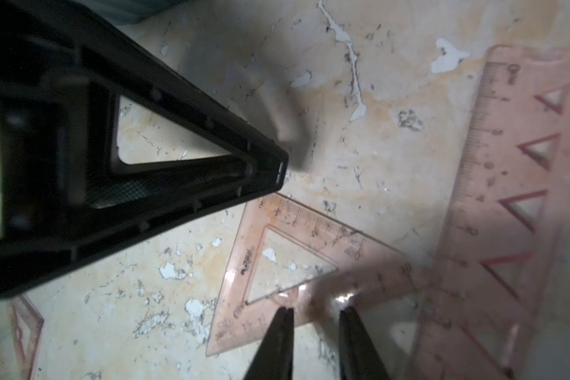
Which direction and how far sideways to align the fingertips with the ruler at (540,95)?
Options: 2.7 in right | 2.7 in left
2.7 in right
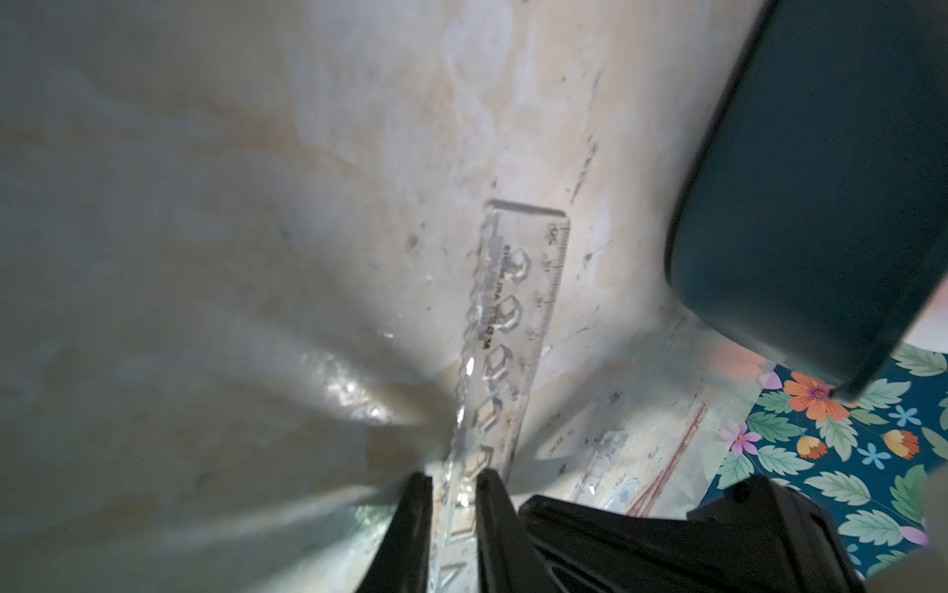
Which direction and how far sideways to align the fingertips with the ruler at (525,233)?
0.6 in right
